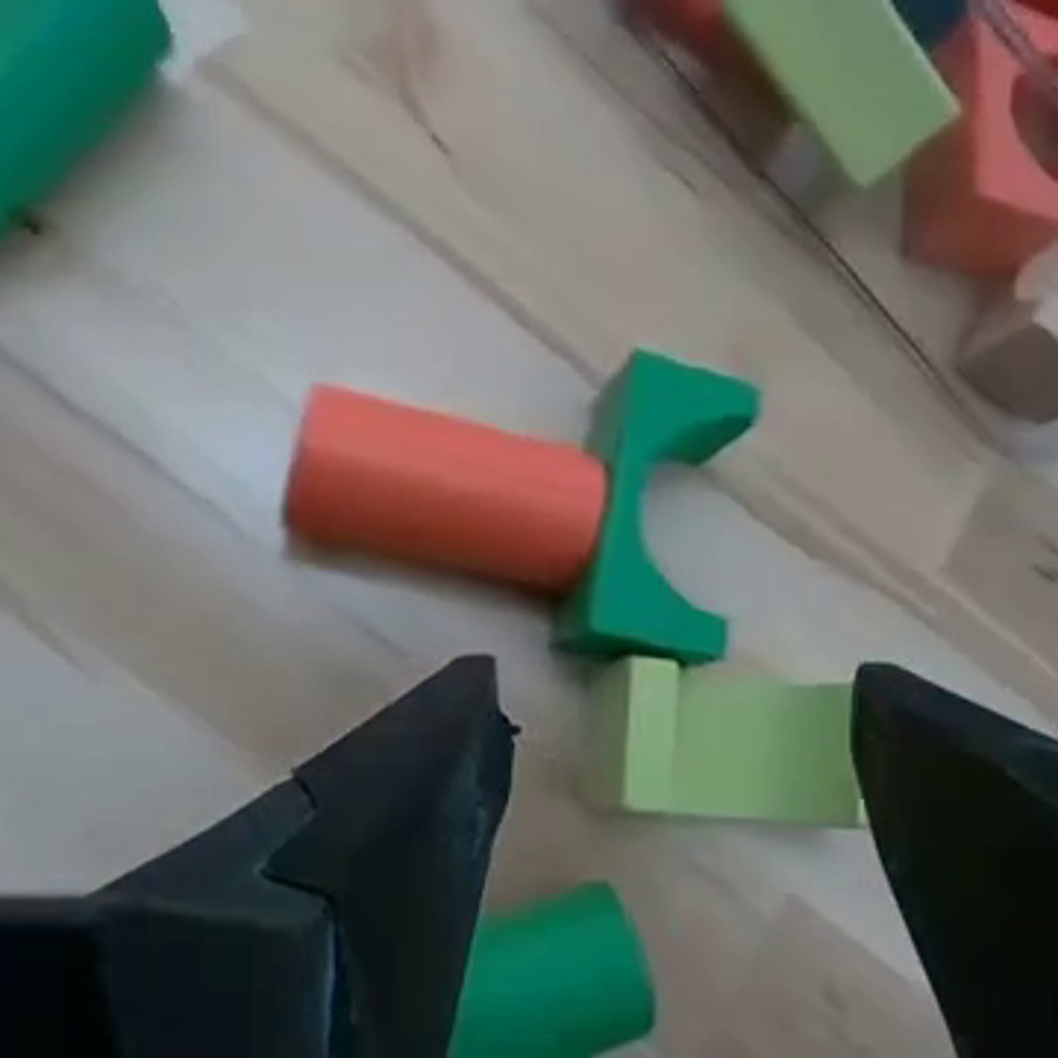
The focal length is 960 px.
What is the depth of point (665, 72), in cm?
25.3
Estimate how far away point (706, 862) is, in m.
0.21
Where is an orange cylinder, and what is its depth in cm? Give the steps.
Position in the image: (427, 489)
Edges: (295, 458), (595, 533)
Span in the image = √((595 - 295)² + (533 - 458)²) = 309 px
Physical span ≈ 5.8 cm
Distance = focal length × physical span / span in the image = 960 × 5.8 / 309 = 18.0 cm
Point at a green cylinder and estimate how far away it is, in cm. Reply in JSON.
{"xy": [4, 98], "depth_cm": 17.6}
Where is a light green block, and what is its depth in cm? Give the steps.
Position in the image: (715, 747)
Edges: (722, 815), (732, 678)
Span in the image = √((732 - 722)² + (815 - 678)²) = 137 px
Physical span ≈ 2.7 cm
Distance = focal length × physical span / span in the image = 960 × 2.7 / 137 = 18.9 cm
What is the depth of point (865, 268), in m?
0.26
